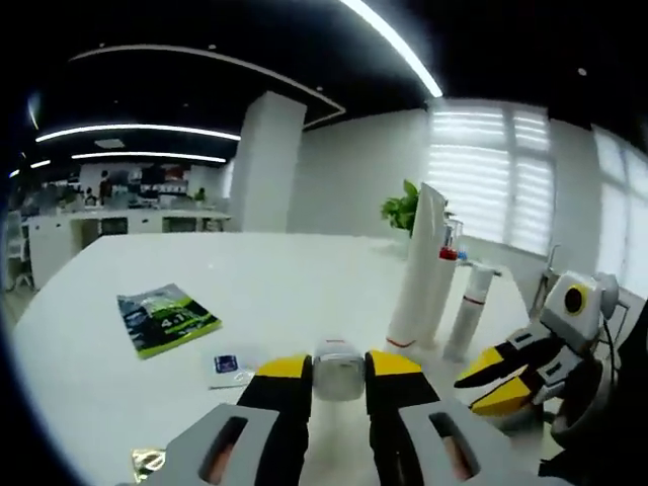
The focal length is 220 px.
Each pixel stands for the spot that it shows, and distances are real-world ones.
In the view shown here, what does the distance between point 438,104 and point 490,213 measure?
1.584m

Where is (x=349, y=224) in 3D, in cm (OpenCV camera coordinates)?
(23.0, -47.3, 314.8)

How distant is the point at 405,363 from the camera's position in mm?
86

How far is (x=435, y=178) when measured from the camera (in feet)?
7.428

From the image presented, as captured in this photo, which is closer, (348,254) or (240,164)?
(348,254)

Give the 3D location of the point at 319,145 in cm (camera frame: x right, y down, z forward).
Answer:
(-26.9, -202.0, 353.6)

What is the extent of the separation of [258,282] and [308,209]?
3480 mm

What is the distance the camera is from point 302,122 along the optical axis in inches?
106.89

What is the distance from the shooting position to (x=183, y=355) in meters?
0.162

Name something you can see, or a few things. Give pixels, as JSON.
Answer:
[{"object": "small silver-white bottle", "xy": [337, 370]}, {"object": "red band", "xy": [473, 301]}]

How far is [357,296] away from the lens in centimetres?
41.4

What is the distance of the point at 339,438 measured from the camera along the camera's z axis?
0.116 metres

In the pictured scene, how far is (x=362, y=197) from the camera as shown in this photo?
9.766 ft

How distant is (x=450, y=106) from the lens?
6.469ft

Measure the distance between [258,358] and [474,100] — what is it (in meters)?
3.160

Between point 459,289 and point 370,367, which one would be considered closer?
point 370,367

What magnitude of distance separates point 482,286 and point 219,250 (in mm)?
651

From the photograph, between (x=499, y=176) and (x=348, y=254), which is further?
(x=499, y=176)
